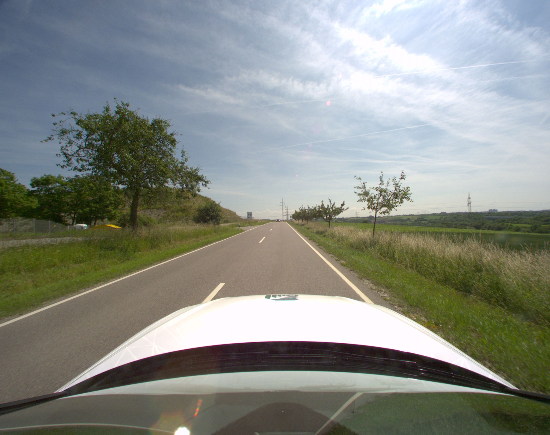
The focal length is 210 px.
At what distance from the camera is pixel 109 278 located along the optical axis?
5.78m

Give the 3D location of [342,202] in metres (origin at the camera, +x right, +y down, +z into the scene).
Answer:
(7.46, -1.53, 24.09)

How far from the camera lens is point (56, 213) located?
36.5m

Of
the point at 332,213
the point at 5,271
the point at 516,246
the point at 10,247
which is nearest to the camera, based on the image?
the point at 5,271

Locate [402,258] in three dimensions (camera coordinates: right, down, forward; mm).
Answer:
(4452, 1503, 7404)

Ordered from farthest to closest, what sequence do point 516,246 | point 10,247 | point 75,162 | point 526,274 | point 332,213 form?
point 332,213
point 516,246
point 75,162
point 10,247
point 526,274

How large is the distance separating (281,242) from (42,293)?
1018cm

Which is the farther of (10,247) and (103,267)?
(103,267)

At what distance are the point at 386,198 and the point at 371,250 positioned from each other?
358cm

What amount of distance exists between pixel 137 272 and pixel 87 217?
44.5 m

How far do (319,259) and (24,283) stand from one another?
8.29m

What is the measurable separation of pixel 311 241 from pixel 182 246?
8194 millimetres

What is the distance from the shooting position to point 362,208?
45.4 ft

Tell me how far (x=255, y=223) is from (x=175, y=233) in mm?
35767

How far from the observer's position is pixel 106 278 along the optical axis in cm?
574

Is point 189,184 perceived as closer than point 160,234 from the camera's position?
No

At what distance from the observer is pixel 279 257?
26.4ft

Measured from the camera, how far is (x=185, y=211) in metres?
54.6

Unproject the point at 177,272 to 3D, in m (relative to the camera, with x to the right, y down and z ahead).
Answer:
(-3.02, 1.65, 6.12)

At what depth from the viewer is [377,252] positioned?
30.8ft

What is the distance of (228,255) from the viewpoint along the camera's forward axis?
8.72 meters

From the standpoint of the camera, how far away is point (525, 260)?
5011 mm

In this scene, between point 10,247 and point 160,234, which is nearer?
point 10,247
